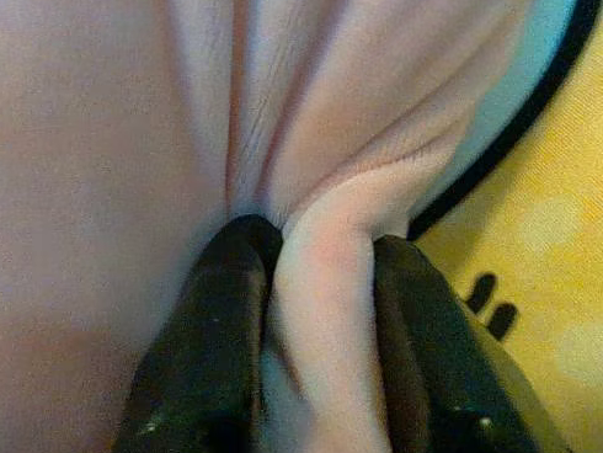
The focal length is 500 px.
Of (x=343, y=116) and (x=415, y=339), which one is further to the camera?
(x=343, y=116)

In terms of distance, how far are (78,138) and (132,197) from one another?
13 millimetres

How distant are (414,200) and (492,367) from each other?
0.043m

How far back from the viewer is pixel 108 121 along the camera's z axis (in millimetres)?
71

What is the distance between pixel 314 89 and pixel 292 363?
44 millimetres

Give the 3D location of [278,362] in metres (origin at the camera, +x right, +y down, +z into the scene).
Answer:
(-0.004, 0.021, 0.076)

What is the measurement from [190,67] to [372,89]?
31mm

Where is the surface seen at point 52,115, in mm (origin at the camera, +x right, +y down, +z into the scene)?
(-35, -15, 67)

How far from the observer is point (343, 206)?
0.090 m

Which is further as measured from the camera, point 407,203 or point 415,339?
point 407,203

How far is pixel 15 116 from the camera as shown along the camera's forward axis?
0.065 metres

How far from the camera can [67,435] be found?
0.076 m

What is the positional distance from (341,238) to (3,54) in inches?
2.24

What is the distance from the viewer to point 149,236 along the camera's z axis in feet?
0.276

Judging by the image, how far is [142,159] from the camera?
78 mm

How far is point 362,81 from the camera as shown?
8.3 cm

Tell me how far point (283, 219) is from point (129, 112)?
1.40 inches

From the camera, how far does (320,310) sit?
7.6 centimetres

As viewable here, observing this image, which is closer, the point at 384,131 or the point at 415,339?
the point at 415,339

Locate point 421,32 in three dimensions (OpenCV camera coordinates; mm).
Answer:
(20, -32, 82)

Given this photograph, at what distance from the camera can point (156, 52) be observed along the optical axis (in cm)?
7.3
